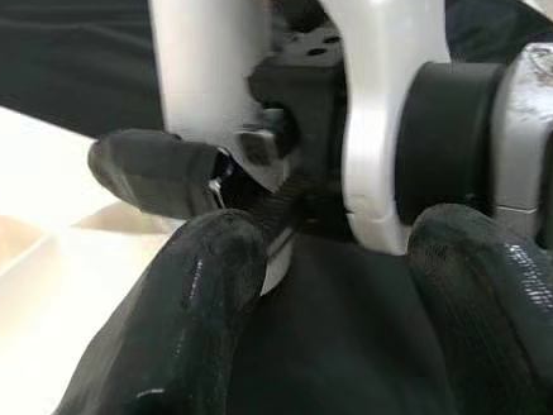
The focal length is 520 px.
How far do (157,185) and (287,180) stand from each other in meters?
0.038

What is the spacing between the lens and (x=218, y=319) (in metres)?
0.069

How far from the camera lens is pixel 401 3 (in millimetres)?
114

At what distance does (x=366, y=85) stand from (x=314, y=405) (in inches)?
5.04

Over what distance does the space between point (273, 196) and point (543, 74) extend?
0.072 meters

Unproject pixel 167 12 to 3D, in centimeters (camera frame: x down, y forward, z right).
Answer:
(-5.6, 14.7, -3.1)

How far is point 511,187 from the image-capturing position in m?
0.110

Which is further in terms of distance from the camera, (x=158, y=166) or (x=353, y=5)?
(x=158, y=166)

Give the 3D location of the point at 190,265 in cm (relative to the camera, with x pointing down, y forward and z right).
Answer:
(0.8, 7.2, -1.2)

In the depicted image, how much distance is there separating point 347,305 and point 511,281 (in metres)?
0.165

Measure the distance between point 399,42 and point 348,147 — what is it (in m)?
0.027

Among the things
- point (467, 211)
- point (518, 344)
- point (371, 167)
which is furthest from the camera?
point (371, 167)

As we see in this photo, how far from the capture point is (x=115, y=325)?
66 mm

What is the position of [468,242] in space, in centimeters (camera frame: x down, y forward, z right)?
(0.5, 7.5, 2.8)

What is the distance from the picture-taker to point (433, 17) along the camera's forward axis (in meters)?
0.130

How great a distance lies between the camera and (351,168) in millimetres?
122

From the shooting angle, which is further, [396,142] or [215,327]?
[396,142]

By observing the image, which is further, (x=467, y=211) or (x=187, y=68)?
(x=187, y=68)

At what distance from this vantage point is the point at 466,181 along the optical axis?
11.3 cm

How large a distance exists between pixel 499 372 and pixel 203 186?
0.297ft

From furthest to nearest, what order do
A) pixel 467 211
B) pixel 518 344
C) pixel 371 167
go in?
pixel 371 167 > pixel 467 211 > pixel 518 344

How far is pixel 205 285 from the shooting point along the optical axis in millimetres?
69

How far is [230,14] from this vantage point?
146 mm
